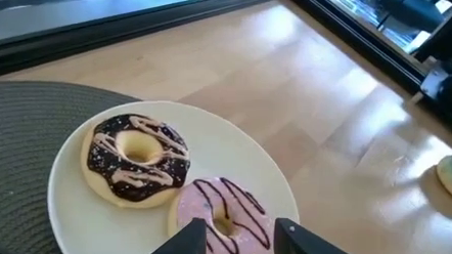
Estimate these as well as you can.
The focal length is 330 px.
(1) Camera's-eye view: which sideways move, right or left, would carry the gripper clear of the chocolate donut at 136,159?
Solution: Right
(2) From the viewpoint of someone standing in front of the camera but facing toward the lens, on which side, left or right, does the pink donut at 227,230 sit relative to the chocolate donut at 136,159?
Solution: Left
